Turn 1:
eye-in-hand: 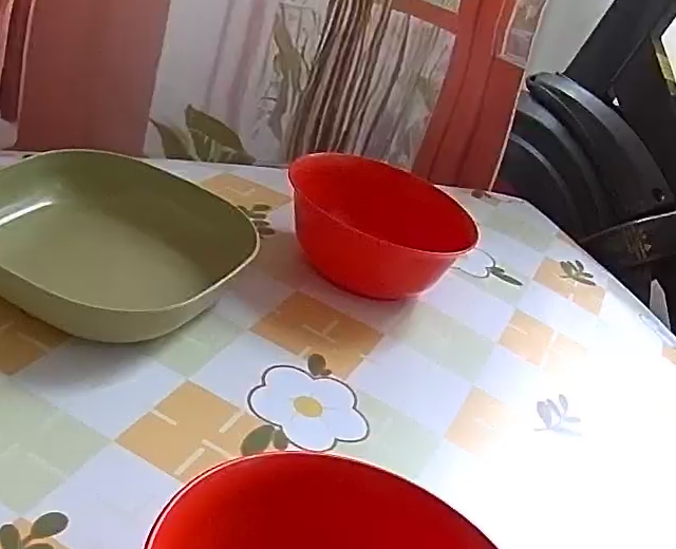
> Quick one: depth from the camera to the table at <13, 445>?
I'd say 28.2 cm.
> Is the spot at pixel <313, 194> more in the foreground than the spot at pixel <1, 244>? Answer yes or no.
no
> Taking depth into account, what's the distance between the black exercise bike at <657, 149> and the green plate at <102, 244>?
Roughly 63.7 cm.
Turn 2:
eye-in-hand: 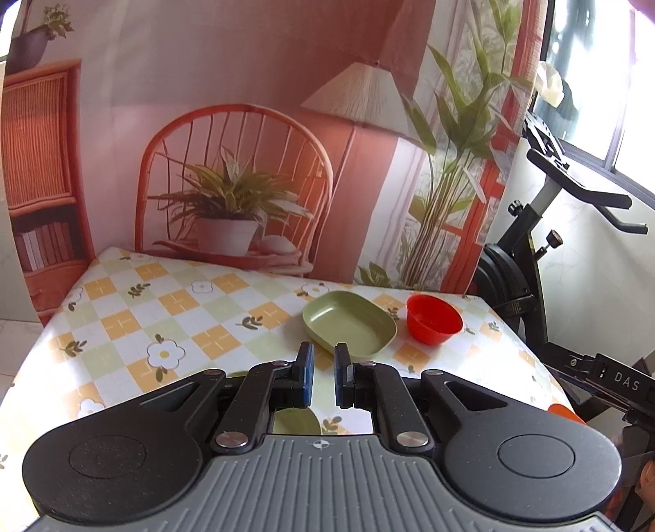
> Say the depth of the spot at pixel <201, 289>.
It's 51.8 cm away.
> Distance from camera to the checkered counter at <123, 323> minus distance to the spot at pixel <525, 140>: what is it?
Around -57.0 cm, I think.
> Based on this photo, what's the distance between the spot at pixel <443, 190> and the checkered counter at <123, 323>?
I get 74.0 cm.
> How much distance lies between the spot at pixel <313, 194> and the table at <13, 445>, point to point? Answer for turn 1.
25.4 cm
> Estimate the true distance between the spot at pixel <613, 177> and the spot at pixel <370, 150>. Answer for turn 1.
About 27.9 cm apart.
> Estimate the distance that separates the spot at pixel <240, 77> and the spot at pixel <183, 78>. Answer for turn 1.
The distance is about 5.2 cm.
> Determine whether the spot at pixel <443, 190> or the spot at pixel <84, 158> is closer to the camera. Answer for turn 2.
The nearer one is the spot at pixel <84, 158>.
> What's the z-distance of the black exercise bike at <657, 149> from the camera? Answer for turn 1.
81.5 cm or so.
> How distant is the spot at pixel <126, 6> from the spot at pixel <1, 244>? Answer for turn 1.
Around 29.7 cm, point to point.
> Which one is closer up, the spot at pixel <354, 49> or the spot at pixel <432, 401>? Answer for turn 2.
The spot at pixel <432, 401> is closest.
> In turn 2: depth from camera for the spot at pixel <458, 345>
About 54.5 cm from the camera.
